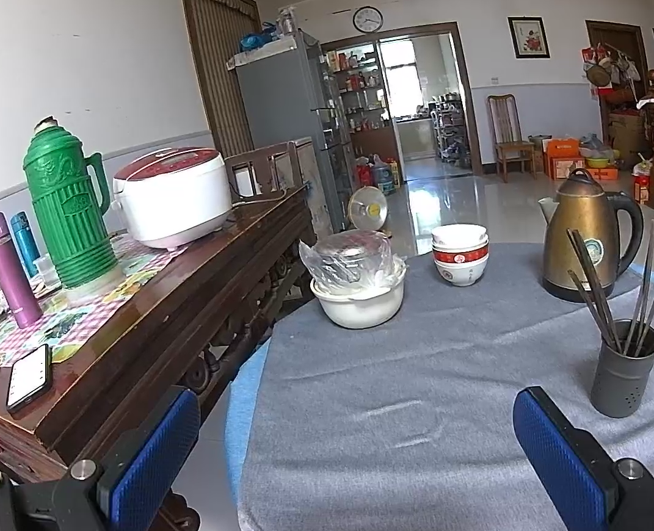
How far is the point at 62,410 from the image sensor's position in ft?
0.991

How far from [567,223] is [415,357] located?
359mm

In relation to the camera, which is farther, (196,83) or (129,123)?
(196,83)

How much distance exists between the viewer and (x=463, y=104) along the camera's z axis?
165.23 inches

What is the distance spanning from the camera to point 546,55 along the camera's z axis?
142.11 inches

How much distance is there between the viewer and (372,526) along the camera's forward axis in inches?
12.36

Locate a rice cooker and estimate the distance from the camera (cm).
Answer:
(171, 196), 66.9 cm

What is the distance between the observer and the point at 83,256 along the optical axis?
557 millimetres

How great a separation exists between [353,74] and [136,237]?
439.5cm

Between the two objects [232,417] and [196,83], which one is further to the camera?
[196,83]

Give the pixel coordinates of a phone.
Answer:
[27,377]

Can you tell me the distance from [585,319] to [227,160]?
169.8 centimetres

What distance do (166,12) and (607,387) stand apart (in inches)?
113.66

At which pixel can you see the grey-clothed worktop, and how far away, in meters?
[415, 412], 0.460 meters

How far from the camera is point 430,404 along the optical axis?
466 mm

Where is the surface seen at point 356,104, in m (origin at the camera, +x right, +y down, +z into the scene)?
(0.354, -2.055, 4.449)

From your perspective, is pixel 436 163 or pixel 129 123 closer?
pixel 129 123

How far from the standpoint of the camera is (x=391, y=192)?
437.8 centimetres

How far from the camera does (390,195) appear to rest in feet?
13.931

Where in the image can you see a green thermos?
(67, 216)

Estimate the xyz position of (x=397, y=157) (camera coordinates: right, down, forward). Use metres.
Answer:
(0.886, -1.378, 4.582)
